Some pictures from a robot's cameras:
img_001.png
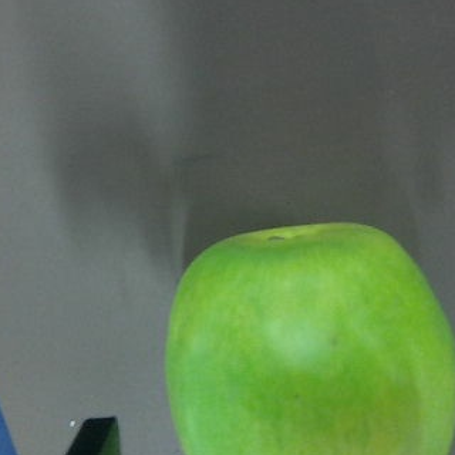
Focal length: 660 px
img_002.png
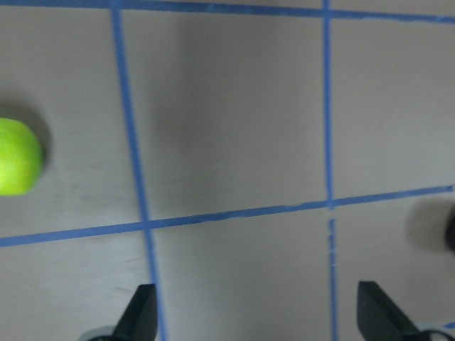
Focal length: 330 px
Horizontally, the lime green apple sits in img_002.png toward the left.
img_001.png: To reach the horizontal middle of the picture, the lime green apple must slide left.
